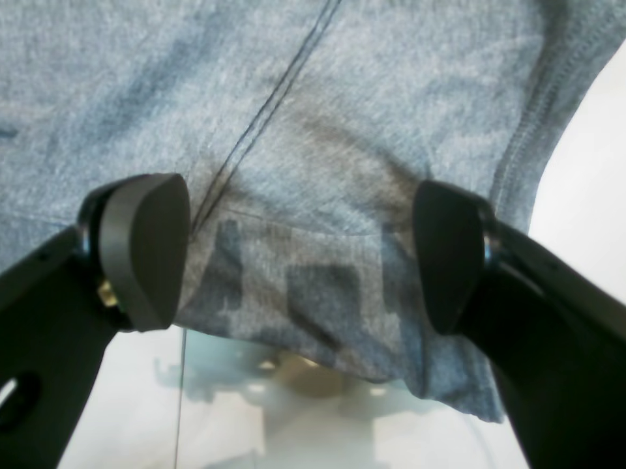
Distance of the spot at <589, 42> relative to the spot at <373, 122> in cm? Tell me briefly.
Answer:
approx 9.4 cm
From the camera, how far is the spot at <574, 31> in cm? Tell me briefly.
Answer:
Maybe 15.5 cm.
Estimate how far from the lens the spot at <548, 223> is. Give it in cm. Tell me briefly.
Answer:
Roughly 19.7 cm from the viewpoint.
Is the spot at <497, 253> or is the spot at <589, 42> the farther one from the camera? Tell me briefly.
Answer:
That's the spot at <589, 42>.
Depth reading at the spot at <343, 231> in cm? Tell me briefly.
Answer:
It's roughly 18.5 cm from the lens.
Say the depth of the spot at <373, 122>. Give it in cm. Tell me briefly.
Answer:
The spot at <373, 122> sits about 18.2 cm away.
